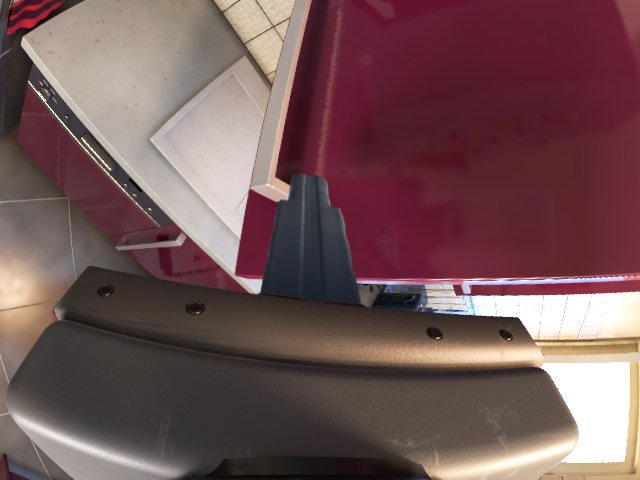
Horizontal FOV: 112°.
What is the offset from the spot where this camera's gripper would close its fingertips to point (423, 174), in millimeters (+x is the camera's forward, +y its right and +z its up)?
(9, 79, 15)

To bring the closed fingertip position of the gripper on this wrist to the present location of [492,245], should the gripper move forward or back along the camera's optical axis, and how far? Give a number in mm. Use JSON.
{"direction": "back", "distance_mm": 30}

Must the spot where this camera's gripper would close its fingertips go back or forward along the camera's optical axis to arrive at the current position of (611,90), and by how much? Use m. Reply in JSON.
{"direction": "back", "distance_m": 0.065}

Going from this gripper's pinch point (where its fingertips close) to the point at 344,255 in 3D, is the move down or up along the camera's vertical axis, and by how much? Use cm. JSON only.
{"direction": "down", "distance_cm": 3.6}

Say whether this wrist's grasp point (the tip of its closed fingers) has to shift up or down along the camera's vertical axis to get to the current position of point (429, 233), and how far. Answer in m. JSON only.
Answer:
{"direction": "down", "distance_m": 0.026}

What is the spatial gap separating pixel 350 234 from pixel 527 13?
0.791ft

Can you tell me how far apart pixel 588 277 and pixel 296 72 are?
335 mm

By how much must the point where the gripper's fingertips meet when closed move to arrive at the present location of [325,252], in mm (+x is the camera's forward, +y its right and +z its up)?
(-84, 10, -35)

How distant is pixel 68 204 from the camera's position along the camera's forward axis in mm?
1193

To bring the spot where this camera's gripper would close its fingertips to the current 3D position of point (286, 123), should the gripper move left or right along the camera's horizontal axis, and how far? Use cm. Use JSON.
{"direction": "left", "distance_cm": 2.6}

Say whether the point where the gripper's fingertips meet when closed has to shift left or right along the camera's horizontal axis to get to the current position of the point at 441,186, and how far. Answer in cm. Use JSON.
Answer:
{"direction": "right", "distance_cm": 8.9}

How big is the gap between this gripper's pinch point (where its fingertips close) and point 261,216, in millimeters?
106

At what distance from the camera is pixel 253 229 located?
0.30m

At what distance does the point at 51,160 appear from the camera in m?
0.86

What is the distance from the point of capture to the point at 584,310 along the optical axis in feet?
4.37

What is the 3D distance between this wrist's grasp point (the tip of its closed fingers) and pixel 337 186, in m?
0.06

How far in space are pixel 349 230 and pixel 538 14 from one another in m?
0.24

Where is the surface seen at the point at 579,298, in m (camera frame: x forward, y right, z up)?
(1.280, 1.315, -0.296)

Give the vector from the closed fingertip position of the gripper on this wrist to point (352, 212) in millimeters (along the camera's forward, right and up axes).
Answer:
(36, 32, -9)

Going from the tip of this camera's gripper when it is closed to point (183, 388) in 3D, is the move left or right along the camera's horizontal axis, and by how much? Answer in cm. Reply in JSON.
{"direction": "left", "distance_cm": 1.6}
